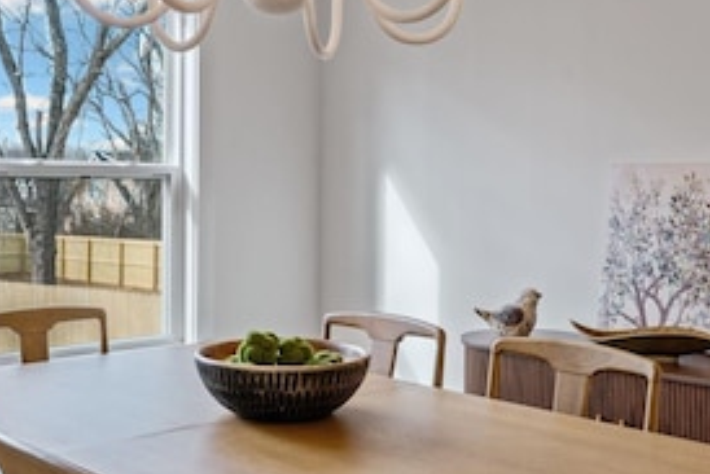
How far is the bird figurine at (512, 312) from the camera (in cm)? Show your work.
Edge pixels: (477, 317), (541, 293)
Physical size ≈ 22.7 cm
Size in pixels = √((541 - 477)² + (317 - 293)²) = 68 px
Focal length ≈ 1010 px
Distance from the camera = focal length · physical size / size in pixels = 1010 · 22.7 / 68 = 337.2 cm
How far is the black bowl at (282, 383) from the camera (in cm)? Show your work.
Edge pixels: (196, 372), (368, 369)
Physical size ≈ 36.0 cm
Size in pixels = √((368 - 196)² + (372 - 369)²) = 172 px
Distance from the camera = focal length · physical size / size in pixels = 1010 · 36.0 / 172 = 211.4 cm
